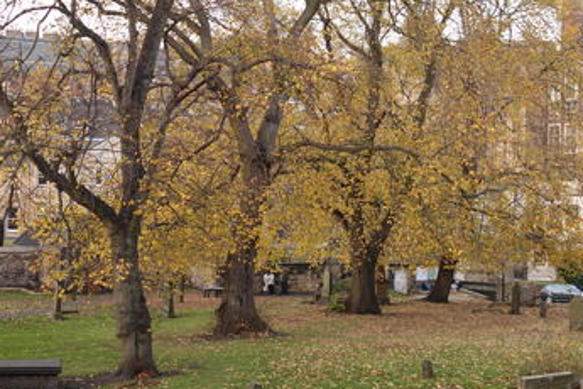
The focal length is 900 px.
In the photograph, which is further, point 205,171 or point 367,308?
point 367,308

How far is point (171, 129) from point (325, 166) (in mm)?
5410

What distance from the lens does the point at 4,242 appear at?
148 feet

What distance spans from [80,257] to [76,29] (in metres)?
4.85

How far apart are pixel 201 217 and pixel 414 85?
50.0ft

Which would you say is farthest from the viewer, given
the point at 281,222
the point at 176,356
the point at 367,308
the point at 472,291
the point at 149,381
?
the point at 472,291

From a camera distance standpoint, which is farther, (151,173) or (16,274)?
(16,274)

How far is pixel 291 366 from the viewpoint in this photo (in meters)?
19.2

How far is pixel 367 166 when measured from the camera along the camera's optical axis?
91.9 feet

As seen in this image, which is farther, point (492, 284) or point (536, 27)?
point (492, 284)

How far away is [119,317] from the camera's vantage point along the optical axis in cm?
1855

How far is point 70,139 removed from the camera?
16971 millimetres

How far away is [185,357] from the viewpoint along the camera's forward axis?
69.1ft

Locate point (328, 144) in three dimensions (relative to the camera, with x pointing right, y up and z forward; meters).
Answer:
(0.96, 1.33, 23.99)

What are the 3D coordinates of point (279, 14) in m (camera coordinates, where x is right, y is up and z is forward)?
(-0.38, 5.50, 27.37)

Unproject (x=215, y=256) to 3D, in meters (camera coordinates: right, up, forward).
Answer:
(-1.92, -1.54, 22.68)

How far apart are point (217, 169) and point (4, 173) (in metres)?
5.65

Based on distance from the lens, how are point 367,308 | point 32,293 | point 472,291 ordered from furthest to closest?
point 472,291 > point 32,293 > point 367,308

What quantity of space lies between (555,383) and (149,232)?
9477mm

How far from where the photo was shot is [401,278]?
52034mm

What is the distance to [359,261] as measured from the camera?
3143 centimetres

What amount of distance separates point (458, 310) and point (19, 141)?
23260 millimetres

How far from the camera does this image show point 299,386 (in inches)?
658
